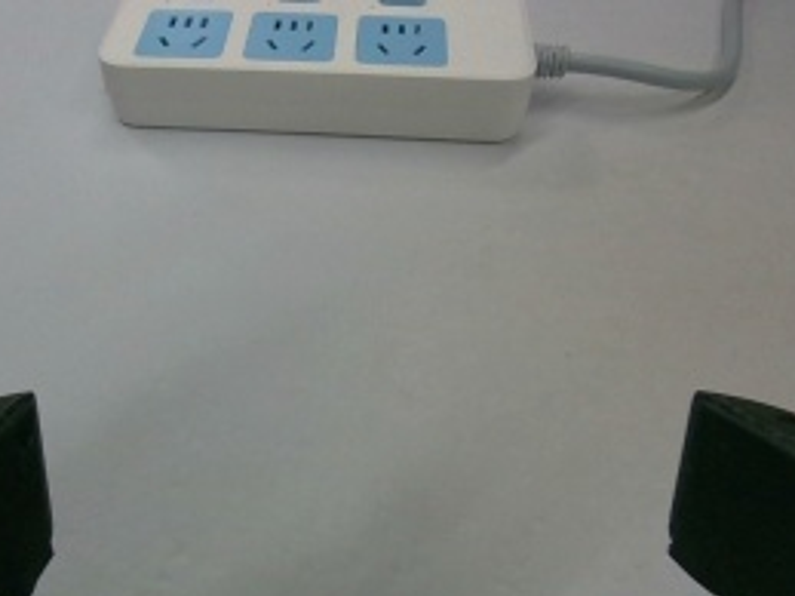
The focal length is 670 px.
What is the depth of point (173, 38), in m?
0.259
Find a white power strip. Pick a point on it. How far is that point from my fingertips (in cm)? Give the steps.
Where the fingertips would meet: pixel (363, 413), depth ≈ 11.4 cm
White power strip: pixel (354, 69), depth ≈ 24.7 cm
Forward = object depth - fingertip depth = 24.7 - 11.4 = 13.3 cm
Right of the fingertips ≈ 0.8 cm
Down from the fingertips ≈ -11.9 cm
Total distance = √(forward² + right² + down²) = √(13.3² + 0.8² + (-11.9)²) = 17.9 cm
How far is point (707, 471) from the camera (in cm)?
8.2
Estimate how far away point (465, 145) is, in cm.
26.7
